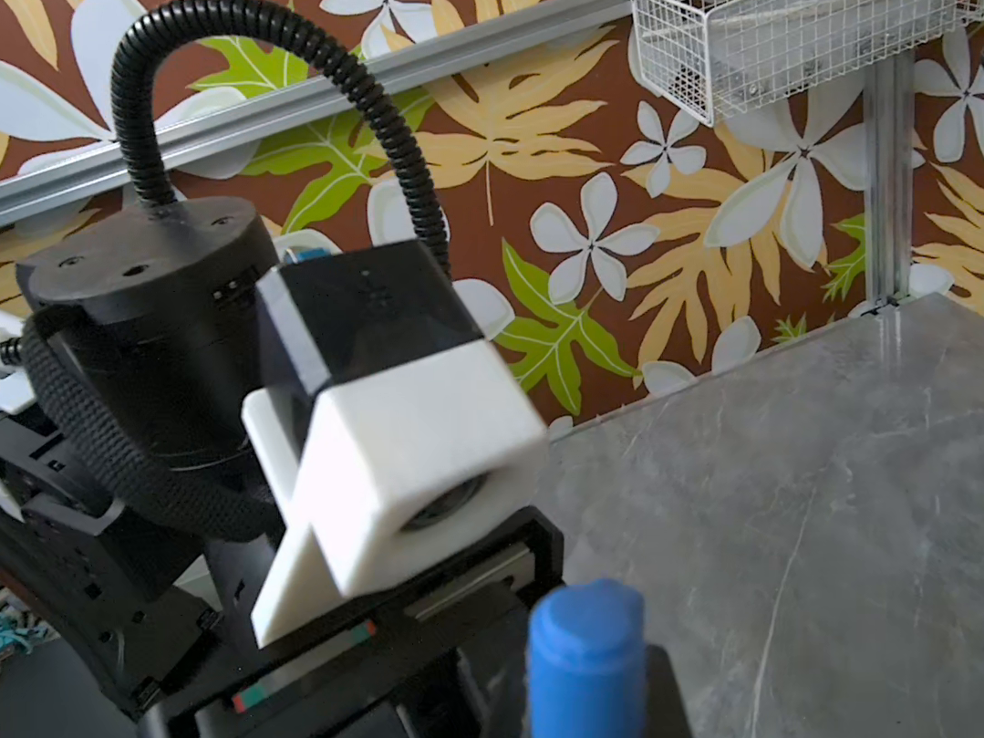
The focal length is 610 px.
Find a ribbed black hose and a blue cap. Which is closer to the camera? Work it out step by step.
Ribbed black hose: pixel (209, 22), depth ≈ 15.2 cm
Blue cap: pixel (585, 623), depth ≈ 6.5 cm
Depths: 6.5 < 15.2
Closer: blue cap
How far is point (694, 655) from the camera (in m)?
0.469
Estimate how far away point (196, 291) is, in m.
0.154
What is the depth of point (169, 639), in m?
0.398
